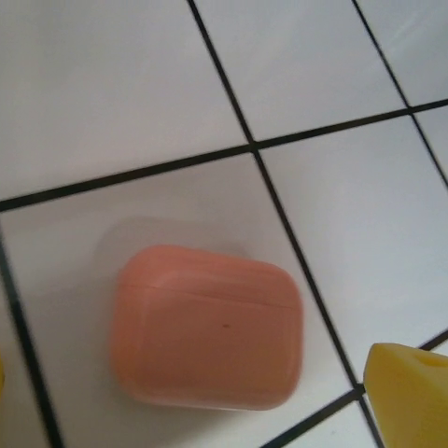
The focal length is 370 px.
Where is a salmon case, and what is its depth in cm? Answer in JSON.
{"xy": [208, 327], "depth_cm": 10.2}
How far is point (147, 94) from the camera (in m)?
0.139
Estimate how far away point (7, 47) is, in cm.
12.7
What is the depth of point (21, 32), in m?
0.130
